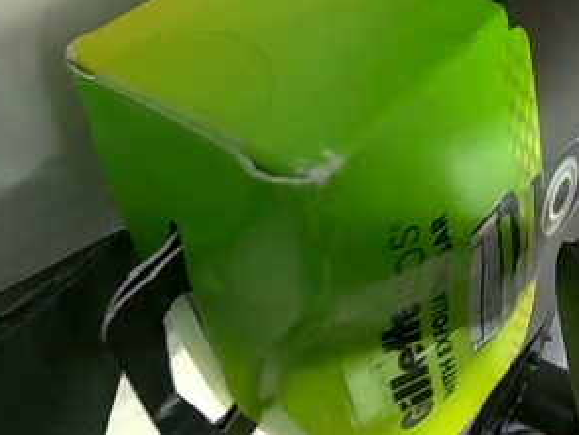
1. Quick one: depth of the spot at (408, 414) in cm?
~14.2 centimeters
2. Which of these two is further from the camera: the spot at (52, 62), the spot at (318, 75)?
the spot at (52, 62)
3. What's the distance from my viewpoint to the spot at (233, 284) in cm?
~12.1 centimeters
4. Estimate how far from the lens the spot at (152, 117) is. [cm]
~10.9 centimeters
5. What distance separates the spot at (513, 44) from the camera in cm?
~11.8 centimeters
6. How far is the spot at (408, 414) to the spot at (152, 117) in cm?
~7.2 centimeters
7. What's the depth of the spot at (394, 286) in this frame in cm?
~11.9 centimeters
